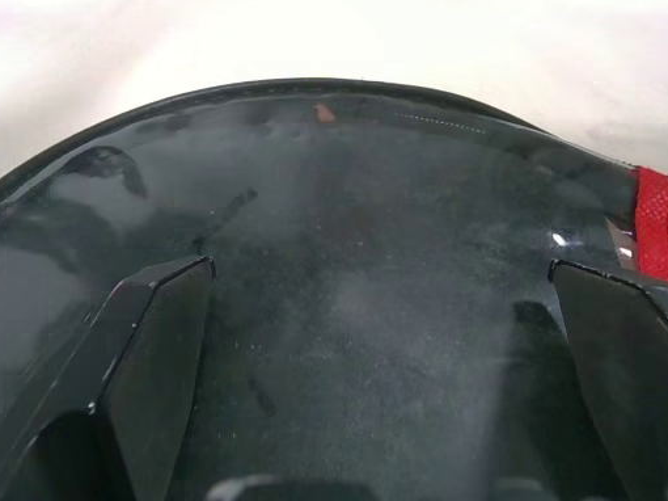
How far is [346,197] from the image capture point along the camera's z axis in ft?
0.43

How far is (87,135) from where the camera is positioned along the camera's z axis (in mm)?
149

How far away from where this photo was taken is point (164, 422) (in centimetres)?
7.6

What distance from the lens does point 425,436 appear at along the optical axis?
0.09 meters

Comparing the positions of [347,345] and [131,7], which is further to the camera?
[131,7]

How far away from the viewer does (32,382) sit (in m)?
0.06

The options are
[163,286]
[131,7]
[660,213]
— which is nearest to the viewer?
[163,286]

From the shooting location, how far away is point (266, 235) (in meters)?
0.12

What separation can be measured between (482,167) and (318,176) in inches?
1.73

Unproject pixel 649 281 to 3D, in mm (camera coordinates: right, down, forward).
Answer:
(48, 5, 77)

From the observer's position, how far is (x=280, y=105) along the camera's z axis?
155mm

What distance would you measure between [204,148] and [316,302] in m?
0.06

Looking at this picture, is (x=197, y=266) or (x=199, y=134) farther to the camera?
(x=199, y=134)

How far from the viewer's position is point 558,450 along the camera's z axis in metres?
0.09

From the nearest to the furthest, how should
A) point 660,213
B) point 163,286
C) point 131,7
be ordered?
point 163,286 < point 660,213 < point 131,7

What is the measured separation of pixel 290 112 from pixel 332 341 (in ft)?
0.26

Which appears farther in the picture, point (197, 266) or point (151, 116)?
point (151, 116)

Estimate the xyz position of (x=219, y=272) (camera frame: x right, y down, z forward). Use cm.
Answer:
(-2.6, 0.5, 11.8)

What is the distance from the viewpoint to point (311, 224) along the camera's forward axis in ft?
0.41

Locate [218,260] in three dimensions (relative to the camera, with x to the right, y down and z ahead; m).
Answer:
(-0.027, 0.002, 0.120)

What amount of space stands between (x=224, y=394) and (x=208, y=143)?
7.7 cm

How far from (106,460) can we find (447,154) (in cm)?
11.1

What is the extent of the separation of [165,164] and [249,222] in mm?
34
